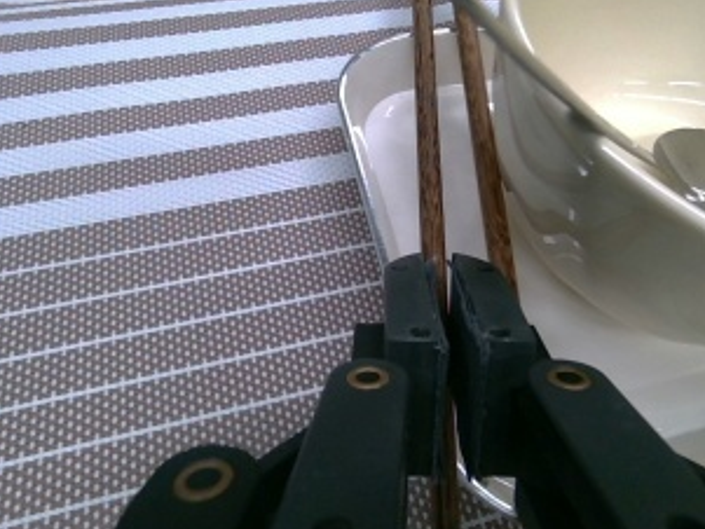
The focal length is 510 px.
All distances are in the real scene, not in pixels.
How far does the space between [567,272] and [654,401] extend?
4.2 centimetres

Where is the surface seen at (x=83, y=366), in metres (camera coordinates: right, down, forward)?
(-0.067, 0.025, 0.130)

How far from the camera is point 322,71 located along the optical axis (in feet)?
0.61

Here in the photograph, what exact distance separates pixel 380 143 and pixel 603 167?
9.6cm

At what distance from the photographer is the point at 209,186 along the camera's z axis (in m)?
0.16

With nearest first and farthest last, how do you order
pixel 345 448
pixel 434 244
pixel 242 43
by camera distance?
pixel 345 448
pixel 434 244
pixel 242 43

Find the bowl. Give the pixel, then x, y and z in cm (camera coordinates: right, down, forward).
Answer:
(605, 221), at (4.5, -0.8, 8.7)

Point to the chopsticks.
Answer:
(427,129)

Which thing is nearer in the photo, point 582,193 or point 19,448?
point 582,193

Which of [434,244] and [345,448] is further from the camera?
[434,244]

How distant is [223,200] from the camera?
6.14 inches

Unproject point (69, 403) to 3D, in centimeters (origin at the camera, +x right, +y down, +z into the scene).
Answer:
(-6.8, 3.3, 12.6)

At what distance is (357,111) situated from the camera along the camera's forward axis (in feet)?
0.55

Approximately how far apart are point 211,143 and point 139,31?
65 mm

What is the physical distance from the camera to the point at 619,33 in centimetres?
13.8

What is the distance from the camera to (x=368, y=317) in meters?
0.14

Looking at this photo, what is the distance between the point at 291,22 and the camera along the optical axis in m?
0.20

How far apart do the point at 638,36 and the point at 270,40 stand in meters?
0.12

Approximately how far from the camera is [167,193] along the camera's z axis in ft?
0.52
